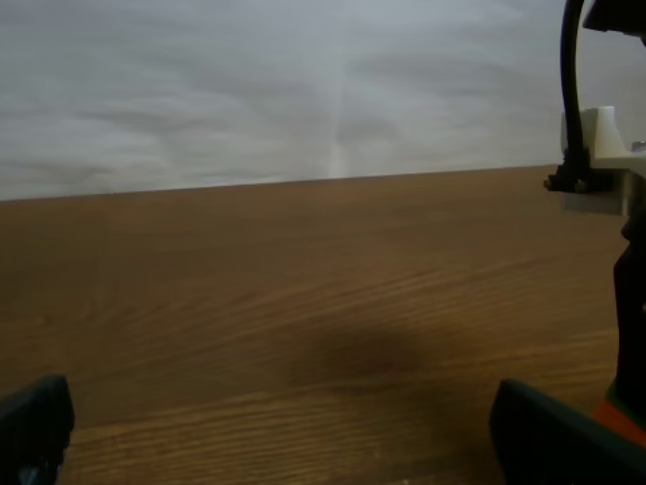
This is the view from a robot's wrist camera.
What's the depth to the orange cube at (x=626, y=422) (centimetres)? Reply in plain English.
It's roughly 24.4 centimetres from the lens.
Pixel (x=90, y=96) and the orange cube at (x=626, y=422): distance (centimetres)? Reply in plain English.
It comes to 59.1 centimetres.
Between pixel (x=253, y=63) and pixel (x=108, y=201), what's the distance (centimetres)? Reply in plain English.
Approximately 26.8 centimetres.
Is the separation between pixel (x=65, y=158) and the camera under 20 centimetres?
no
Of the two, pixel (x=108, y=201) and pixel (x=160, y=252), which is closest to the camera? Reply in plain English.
Going with pixel (x=160, y=252).
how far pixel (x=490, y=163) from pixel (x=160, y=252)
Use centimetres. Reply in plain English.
58.5 centimetres
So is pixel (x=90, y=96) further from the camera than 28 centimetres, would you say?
yes
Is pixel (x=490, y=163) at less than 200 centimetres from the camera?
yes
